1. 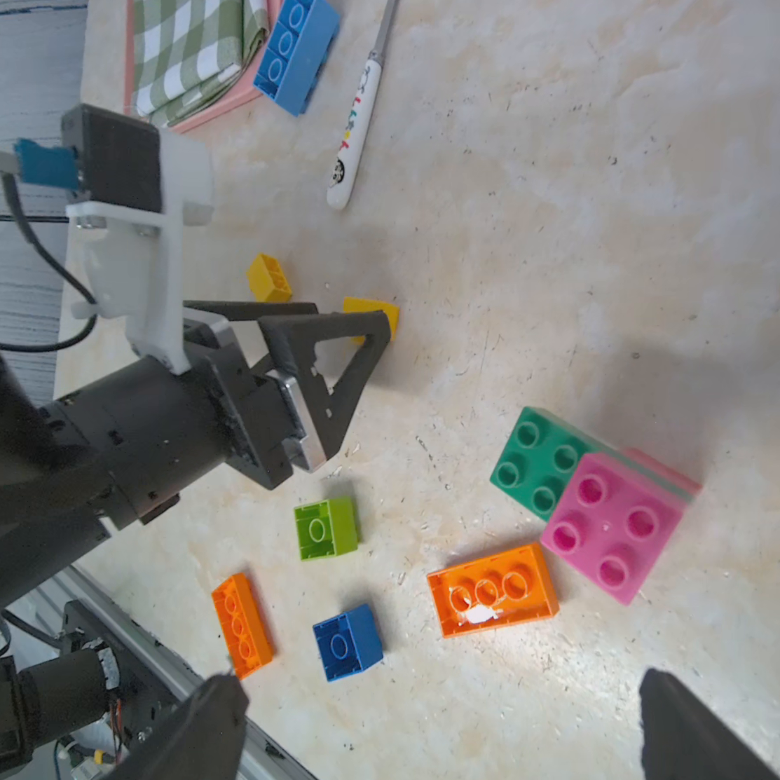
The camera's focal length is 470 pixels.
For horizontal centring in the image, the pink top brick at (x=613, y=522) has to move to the left.
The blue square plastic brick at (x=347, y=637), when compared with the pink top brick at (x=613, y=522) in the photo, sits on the left.
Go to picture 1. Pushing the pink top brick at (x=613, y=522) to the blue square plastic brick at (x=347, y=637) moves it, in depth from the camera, farther
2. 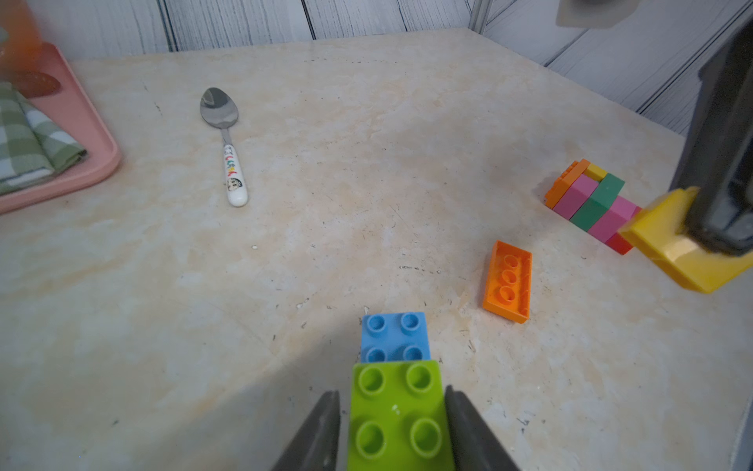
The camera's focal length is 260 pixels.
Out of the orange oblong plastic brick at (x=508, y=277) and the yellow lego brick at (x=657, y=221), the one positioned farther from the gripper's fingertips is the orange oblong plastic brick.
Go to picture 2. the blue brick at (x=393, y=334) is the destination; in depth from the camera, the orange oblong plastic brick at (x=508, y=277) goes closer
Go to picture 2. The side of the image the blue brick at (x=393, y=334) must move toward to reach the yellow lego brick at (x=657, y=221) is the right.
